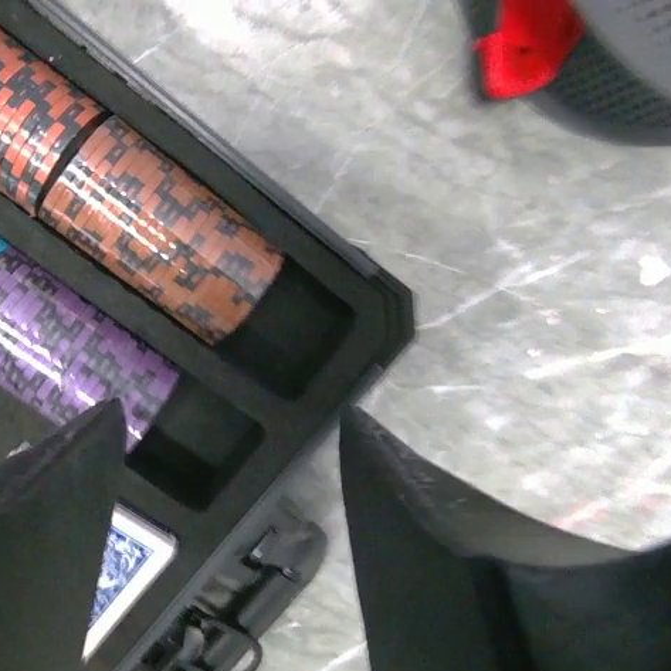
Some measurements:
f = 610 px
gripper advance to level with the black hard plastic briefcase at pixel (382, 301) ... 6 centimeters
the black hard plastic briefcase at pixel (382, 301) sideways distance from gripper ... 5 centimeters right
